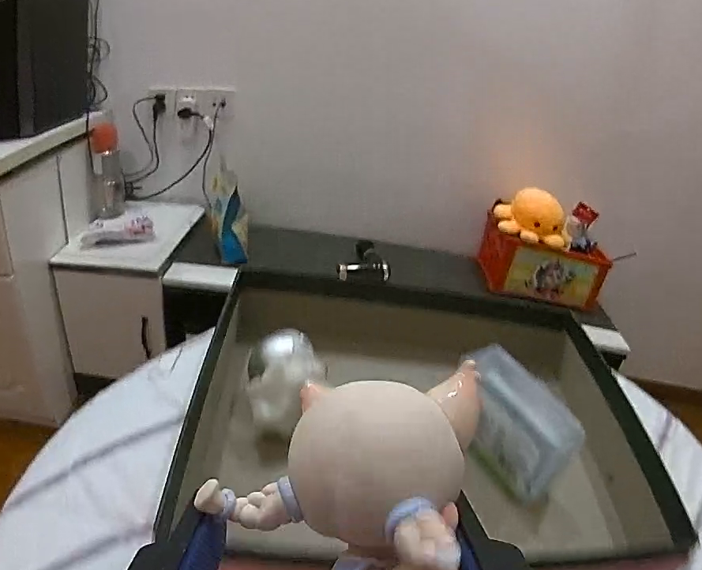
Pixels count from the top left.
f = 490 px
1. how far is pixel <227, 287> from pixel <537, 435> in real life
Tell me briefly.
Straight-line distance, pixel <537, 435> to pixel <227, 287>: 0.907 m.
2. Does pixel <537, 435> lie farther from the camera than pixel <227, 287>?
No
3. What distance is pixel <328, 414> from the camera at? Tell me briefly.
Pixel <328, 414> has a depth from the camera of 0.097 m.
4. Does the gap between the lens and pixel <309, 187> exceed 0.6 m?
Yes
5. Roughly how far is pixel <443, 275> from pixel <309, 187> in the actual scene? Tell me briefly.
As the crow flies, pixel <443, 275> to pixel <309, 187> is 0.440 m.
6. I want to know how far pixel <373, 139> is from the camera. Tell me briefly.
From the lens, pixel <373, 139> is about 1.285 m away.
7. Does pixel <416, 374> lie beyond 0.27 m of the camera?
Yes
